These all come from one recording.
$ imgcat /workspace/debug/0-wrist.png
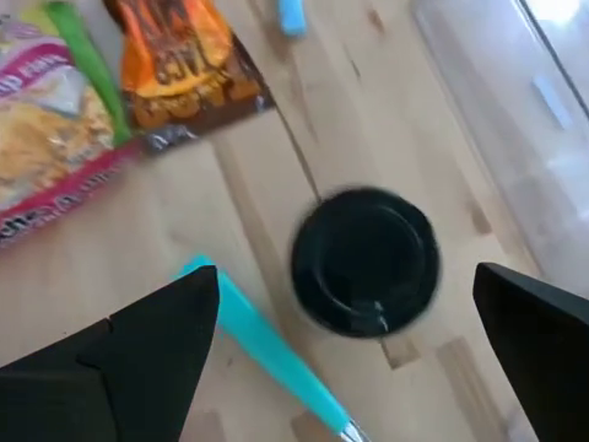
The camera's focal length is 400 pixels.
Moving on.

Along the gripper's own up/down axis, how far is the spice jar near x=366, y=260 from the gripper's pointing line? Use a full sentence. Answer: From the hand camera's perspective, the spice jar near x=366, y=260 is offset from the gripper centerline by 0.4 cm up.
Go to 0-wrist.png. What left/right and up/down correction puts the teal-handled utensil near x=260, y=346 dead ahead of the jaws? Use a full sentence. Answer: The planar move that aligns the end effector with the teal-handled utensil near x=260, y=346 is 3.9 cm to the left and 7.0 cm down.
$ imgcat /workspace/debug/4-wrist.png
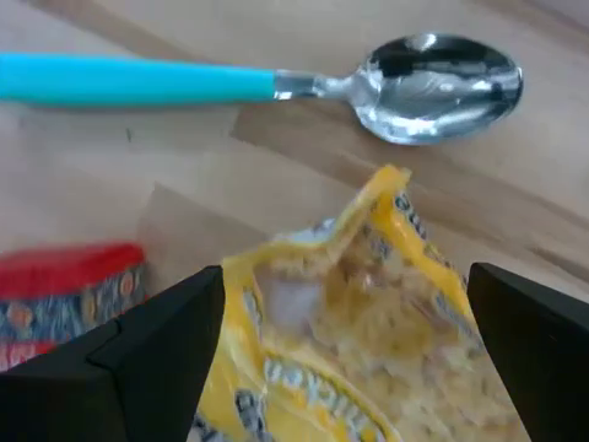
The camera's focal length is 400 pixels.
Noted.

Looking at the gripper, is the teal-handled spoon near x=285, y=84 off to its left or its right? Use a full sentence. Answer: Relative to my fingers, the teal-handled spoon near x=285, y=84 is on my left.
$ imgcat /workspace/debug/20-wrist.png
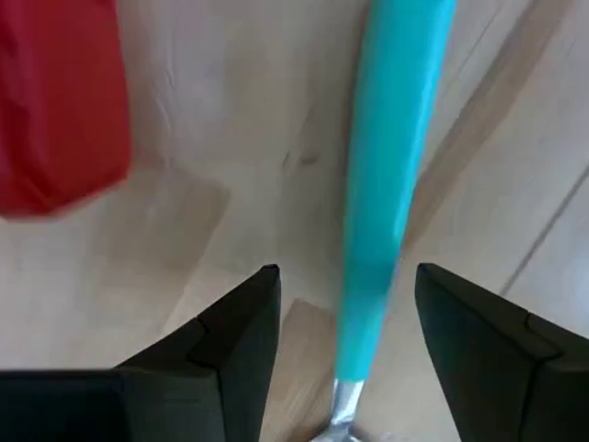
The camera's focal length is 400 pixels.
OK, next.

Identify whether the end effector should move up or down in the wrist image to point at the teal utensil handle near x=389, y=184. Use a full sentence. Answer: To point straight at the teal utensil handle near x=389, y=184, the robot's hand shifts in its camera picture up.
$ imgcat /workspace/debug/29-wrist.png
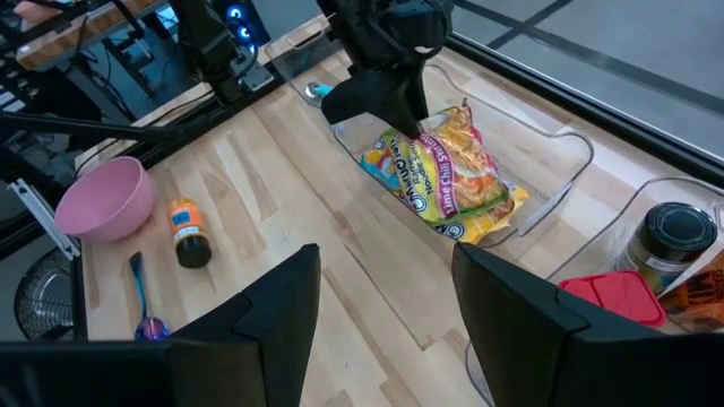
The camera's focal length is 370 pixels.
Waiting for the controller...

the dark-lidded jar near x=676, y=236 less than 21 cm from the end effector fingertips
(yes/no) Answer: no
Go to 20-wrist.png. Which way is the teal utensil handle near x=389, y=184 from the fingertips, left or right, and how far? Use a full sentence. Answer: In the left-right direction, the teal utensil handle near x=389, y=184 is displaced from the claw by 0.7 cm to the right.
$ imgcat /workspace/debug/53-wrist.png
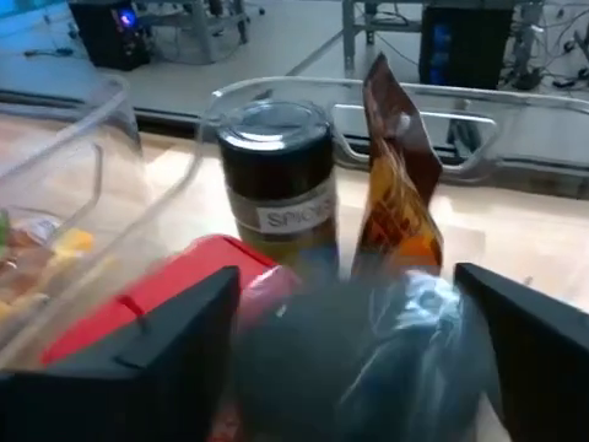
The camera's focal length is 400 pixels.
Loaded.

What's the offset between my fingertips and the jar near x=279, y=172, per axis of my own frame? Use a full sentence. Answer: Relative to the jaws and in their own frame, the jar near x=279, y=172 is 2.5 cm to the left, 2.2 cm up and 4.0 cm forward.
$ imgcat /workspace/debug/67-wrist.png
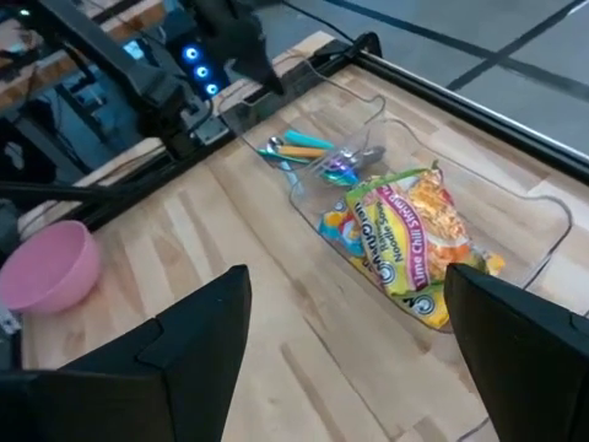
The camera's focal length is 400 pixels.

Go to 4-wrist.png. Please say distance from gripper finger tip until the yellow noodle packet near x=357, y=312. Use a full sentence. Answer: The gap from the gripper tips to the yellow noodle packet near x=357, y=312 is around 1.8 cm.
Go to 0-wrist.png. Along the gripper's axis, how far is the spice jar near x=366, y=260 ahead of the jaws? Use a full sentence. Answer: The along-axis distance from the fingertips to the spice jar near x=366, y=260 works out to 0.8 cm.
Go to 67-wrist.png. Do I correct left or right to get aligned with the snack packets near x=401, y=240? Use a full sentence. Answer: With the gripper as reference, the snack packets near x=401, y=240 sit to the right.
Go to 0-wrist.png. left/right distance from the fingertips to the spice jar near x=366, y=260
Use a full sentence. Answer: The arm's lateral step to align the jaws with the spice jar near x=366, y=260 is 0.3 cm to the right.
